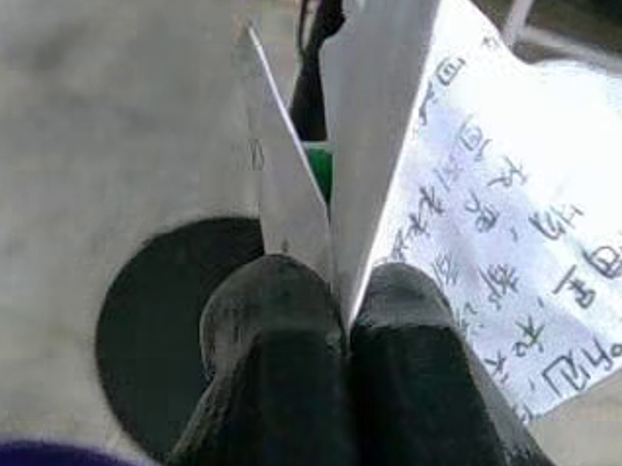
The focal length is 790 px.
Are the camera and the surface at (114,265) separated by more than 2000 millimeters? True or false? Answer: False.
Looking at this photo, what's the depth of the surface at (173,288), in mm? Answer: 780 millimeters.
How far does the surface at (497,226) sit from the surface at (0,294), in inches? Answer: 28.5 inches.
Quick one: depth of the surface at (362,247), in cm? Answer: 8.4 centimeters.
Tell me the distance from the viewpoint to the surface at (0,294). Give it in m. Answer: 0.758 meters.
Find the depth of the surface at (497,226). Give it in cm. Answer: 11.8 centimeters.
